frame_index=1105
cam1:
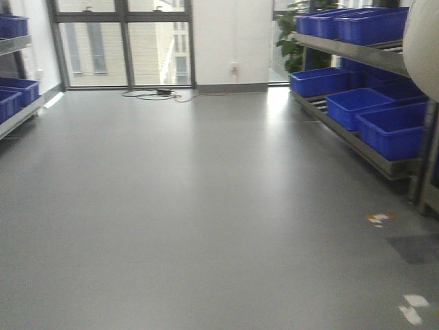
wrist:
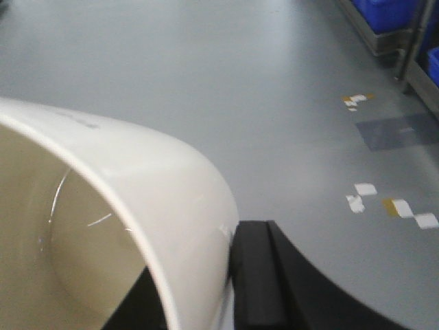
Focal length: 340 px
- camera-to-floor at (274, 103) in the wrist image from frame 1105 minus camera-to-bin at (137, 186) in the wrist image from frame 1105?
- 1.54 metres behind.
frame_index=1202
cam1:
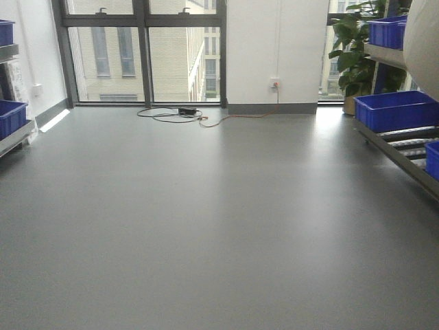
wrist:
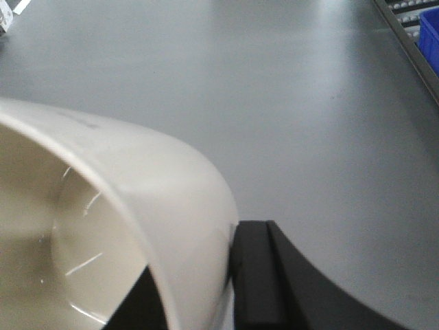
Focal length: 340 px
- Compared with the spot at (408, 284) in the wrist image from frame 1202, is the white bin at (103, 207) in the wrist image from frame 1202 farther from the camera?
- nope
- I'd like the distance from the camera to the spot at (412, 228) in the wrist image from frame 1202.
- The depth is 1.14 metres.
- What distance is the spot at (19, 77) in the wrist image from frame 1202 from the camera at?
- 2.09 metres or so.
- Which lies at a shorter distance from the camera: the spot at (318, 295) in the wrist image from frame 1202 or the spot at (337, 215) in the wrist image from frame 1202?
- The closer one is the spot at (318, 295) in the wrist image from frame 1202.
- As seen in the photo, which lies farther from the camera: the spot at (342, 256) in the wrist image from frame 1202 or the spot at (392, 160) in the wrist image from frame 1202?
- The spot at (392, 160) in the wrist image from frame 1202 is farther.
